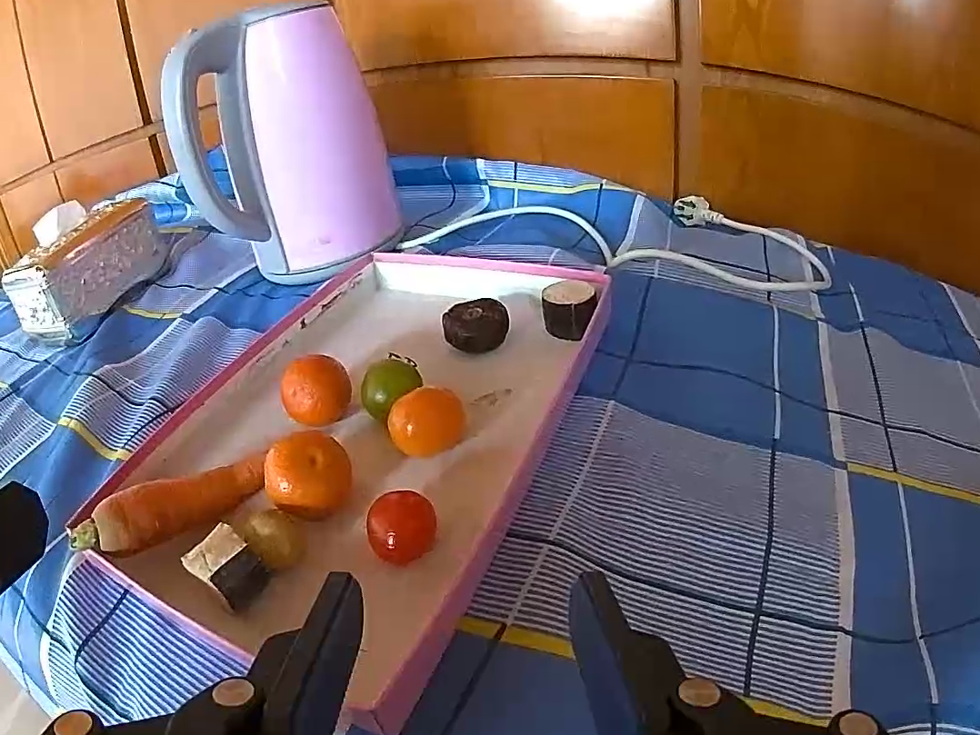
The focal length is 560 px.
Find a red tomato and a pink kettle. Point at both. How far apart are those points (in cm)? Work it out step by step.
Red tomato: at (403, 516), depth: about 22.1 cm
Pink kettle: at (312, 201), depth: about 41.3 cm
Difference in the image plane: about 24.3 cm
Depth difference = 41.3 - 22.1 = 19.2 cm
Distance = sqrt(difference in the image plane^2 + depth difference^2) = sqrt(24.3^2 + 19.2^2) = 31.0 cm
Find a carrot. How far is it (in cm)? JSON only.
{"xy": [140, 516], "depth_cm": 21.5}
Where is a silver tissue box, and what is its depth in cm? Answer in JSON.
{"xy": [69, 283], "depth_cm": 44.2}
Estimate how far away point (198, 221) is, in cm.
66.5
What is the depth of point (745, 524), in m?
0.23
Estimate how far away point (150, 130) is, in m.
0.69
